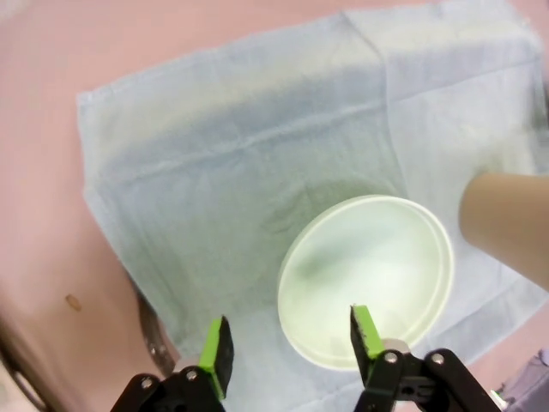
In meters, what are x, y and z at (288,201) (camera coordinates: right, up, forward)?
(0.013, 0.007, 0.203)

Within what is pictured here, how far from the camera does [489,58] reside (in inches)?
8.56

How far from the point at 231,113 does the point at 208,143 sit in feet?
0.074

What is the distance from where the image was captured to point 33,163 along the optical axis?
162 mm

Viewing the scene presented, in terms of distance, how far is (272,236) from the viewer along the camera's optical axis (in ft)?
0.667

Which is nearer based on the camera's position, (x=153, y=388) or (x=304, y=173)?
(x=153, y=388)

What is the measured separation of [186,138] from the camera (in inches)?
7.04

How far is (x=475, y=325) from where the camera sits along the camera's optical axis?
0.268 metres

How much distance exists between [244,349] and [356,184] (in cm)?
14.4

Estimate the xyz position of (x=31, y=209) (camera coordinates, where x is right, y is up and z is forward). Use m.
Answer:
(-0.161, 0.002, 0.167)

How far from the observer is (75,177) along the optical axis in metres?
0.172

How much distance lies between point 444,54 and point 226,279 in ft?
0.805

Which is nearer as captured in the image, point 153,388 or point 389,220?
point 153,388

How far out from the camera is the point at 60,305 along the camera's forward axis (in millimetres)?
186

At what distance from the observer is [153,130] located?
0.176 meters

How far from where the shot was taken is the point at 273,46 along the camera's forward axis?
0.185m

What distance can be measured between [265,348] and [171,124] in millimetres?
167

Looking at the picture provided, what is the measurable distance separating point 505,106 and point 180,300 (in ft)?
1.122

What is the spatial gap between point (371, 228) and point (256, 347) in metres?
0.118

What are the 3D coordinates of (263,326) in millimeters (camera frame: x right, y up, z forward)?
(-4, -81, 211)

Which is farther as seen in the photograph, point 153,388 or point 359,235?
point 359,235
